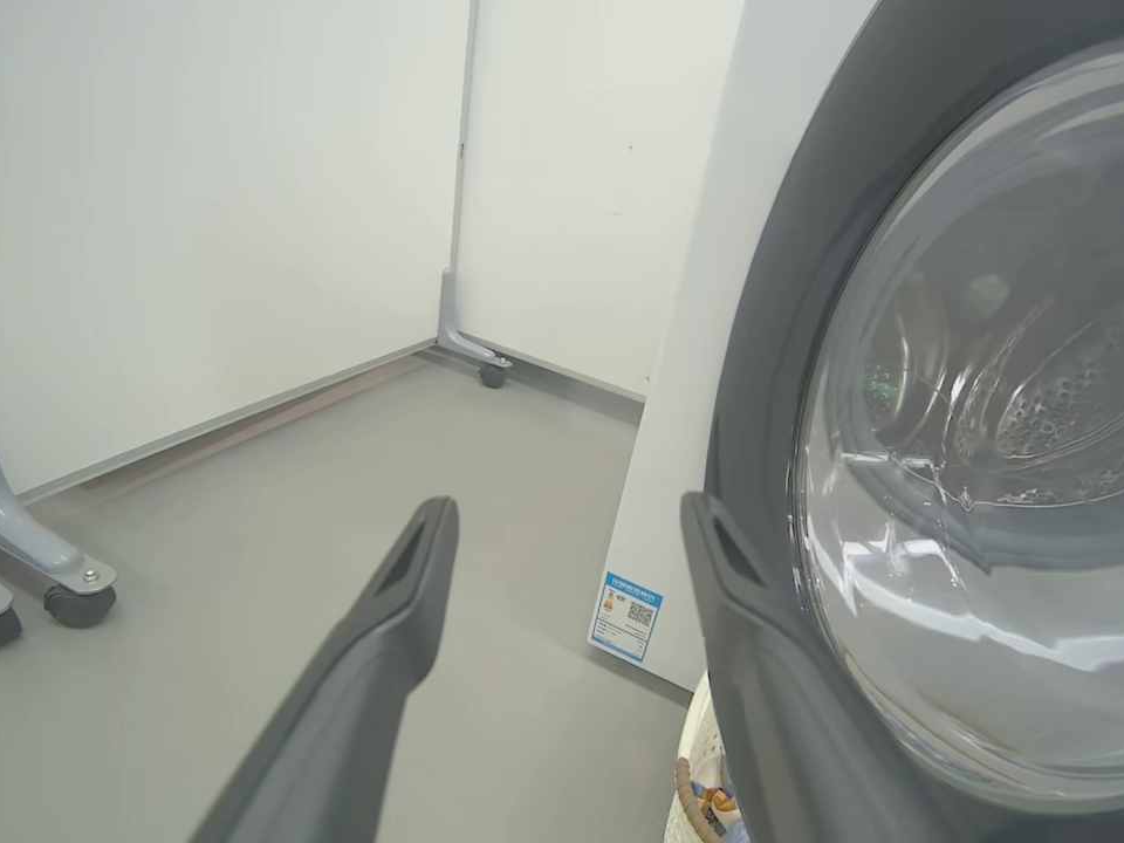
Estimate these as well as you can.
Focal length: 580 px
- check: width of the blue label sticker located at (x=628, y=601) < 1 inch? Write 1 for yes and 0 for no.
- 0
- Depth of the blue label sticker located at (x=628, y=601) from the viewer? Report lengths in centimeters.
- 59.3 centimeters
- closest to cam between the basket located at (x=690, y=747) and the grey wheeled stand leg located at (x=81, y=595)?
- the basket
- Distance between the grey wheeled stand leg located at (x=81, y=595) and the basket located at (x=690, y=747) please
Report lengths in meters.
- 0.597 meters
